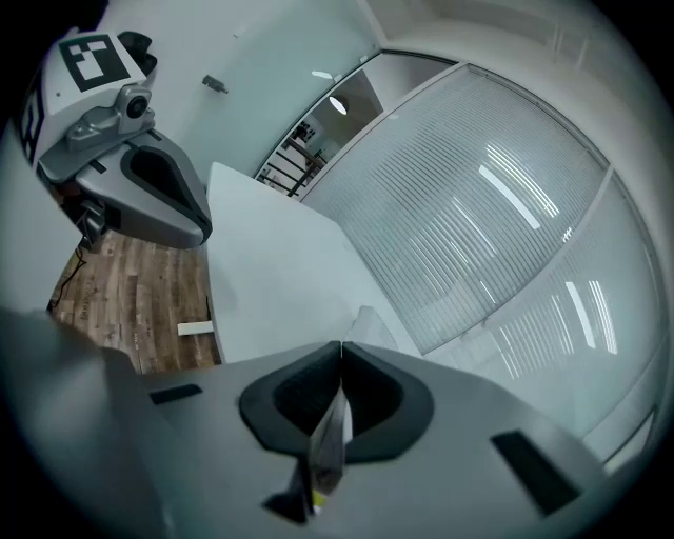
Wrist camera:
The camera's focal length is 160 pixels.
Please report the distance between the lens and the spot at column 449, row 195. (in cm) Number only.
55.6
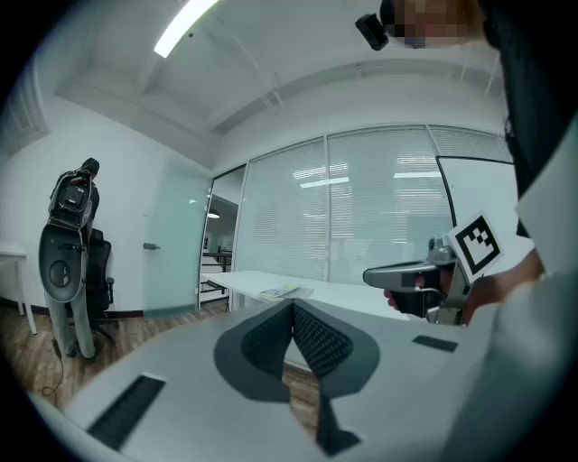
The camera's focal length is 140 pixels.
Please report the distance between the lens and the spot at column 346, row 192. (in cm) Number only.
108.7
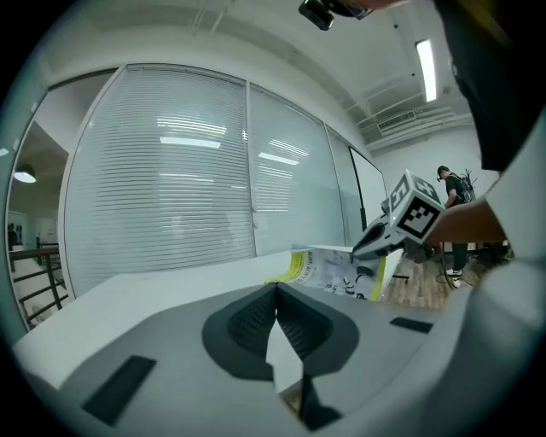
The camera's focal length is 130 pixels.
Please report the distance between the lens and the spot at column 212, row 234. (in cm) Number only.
61.8
